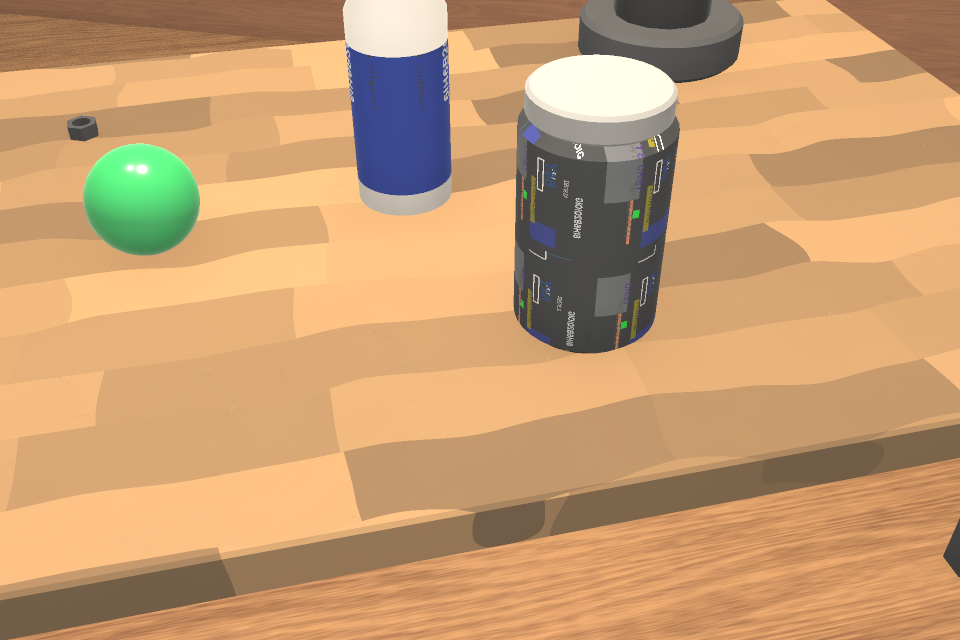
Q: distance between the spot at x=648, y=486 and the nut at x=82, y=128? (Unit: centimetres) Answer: Going straight from the spot at x=648, y=486 to the nut at x=82, y=128 covers 49.1 cm.
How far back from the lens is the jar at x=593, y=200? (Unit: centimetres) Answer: The distance between the lens and the jar at x=593, y=200 is 46.0 cm.
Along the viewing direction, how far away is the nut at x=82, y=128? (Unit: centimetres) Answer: Along the camera's viewing axis, the nut at x=82, y=128 is 70.9 cm out.
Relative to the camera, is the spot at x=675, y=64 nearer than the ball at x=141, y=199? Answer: no
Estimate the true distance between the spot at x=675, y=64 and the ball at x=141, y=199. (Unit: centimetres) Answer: The direct distance between the spot at x=675, y=64 and the ball at x=141, y=199 works out to 42.8 cm.
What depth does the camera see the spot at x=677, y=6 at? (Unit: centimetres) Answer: Relative to the camera, the spot at x=677, y=6 sits at a depth of 77.4 cm.
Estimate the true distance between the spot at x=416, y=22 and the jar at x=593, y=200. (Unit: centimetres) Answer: Straight-line distance, the spot at x=416, y=22 to the jar at x=593, y=200: 17.5 cm.
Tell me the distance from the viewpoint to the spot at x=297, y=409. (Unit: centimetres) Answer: The spot at x=297, y=409 has a depth from the camera of 49.2 cm.
